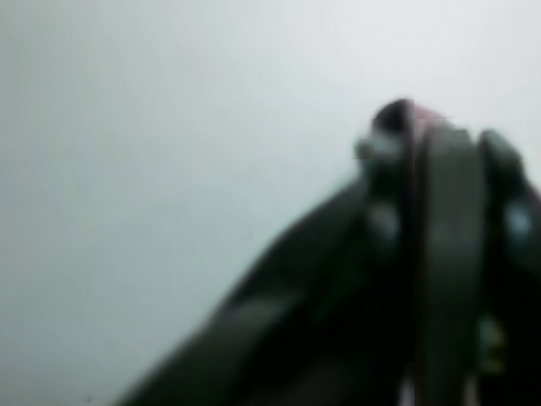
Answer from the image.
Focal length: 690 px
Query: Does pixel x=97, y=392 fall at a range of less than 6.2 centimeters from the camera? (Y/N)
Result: N
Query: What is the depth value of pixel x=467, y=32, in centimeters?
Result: It's 12.7 centimeters away.
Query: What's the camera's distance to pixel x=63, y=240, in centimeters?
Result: 13.1 centimeters or so.
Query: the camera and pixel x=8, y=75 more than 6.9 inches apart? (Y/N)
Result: N
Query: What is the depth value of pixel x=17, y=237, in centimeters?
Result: 13.1 centimeters or so.
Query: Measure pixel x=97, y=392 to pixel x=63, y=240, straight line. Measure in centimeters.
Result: About 2.7 centimeters, straight-line.
